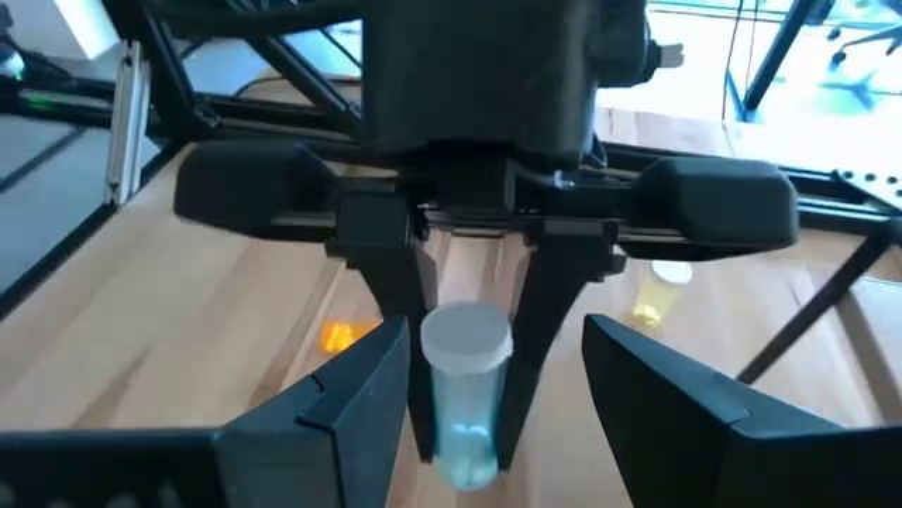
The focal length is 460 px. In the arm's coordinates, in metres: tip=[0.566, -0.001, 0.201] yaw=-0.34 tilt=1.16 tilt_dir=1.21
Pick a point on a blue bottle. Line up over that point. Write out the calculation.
Blue bottle: pixel (465, 381)
Going straight down, the gripper lands at: (487, 423)
Offset right in the picture ≈ -0.007 m
Offset up in the picture ≈ 0.004 m
Picture right, in the arm's axes = (cos(yaw), sin(yaw)) = (cos(-0.34), sin(-0.34)) = (0.943, -0.333)
Picture up, in the arm's axes = (-sin(yaw), cos(yaw)) = (0.333, 0.943)
Move = offset right × picture right + offset up × picture up = -0.007 × (0.943, -0.333) + 0.004 × (0.333, 0.943) = (-0.005, 0.006) m
Target = tip + move = (0.566, -0.001) + (-0.005, 0.006) = (0.561, 0.005) m
Length of the move = √((-0.005)² + 0.006²) = 0.008 m
Already lined up (within 0.02 m)? 0.008 < 0.02, so yes
